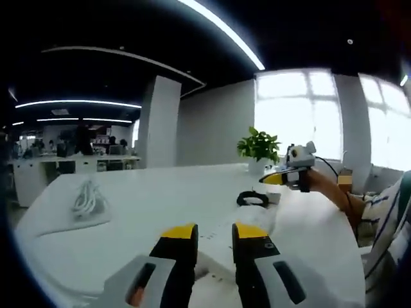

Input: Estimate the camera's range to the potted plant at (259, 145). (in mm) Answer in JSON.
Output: {"estimate_mm": 997}
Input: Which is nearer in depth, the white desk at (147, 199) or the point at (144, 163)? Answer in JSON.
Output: {"estimate": "white desk at (147, 199)"}
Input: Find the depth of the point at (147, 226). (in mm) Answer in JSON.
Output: {"estimate_mm": 235}
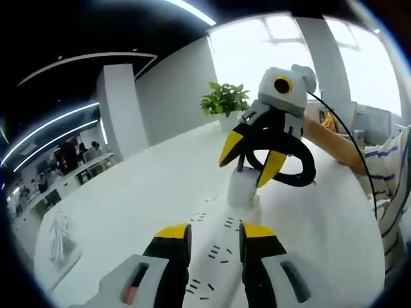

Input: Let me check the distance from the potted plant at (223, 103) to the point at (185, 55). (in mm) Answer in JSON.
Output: {"estimate_mm": 2306}
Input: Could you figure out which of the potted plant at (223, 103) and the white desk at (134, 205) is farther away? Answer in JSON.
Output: {"estimate": "potted plant"}
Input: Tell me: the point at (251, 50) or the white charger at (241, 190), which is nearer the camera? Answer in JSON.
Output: {"estimate": "white charger at (241, 190)"}
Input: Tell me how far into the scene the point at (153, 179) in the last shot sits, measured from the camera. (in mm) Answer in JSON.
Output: {"estimate_mm": 412}
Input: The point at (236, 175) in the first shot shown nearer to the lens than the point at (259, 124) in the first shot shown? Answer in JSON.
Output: {"estimate": true}
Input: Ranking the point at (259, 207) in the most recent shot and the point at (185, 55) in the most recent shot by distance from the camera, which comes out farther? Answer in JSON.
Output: {"estimate": "point at (185, 55) in the most recent shot"}
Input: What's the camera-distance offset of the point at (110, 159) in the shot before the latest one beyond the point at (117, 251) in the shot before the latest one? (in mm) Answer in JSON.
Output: {"estimate_mm": 1735}
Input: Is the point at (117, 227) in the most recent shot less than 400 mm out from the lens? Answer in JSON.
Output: {"estimate": true}
